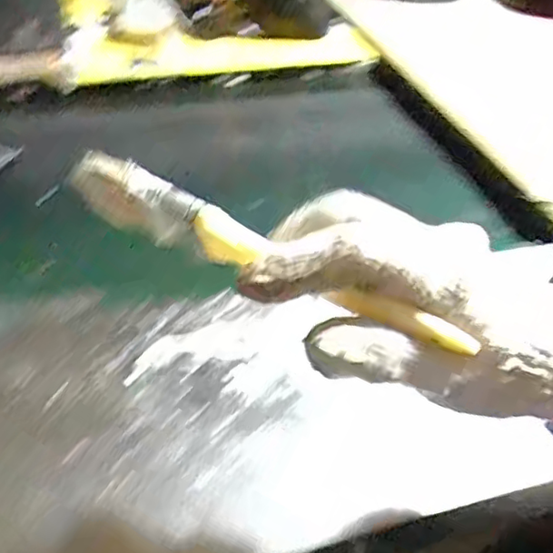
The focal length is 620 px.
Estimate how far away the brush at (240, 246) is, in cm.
25.3
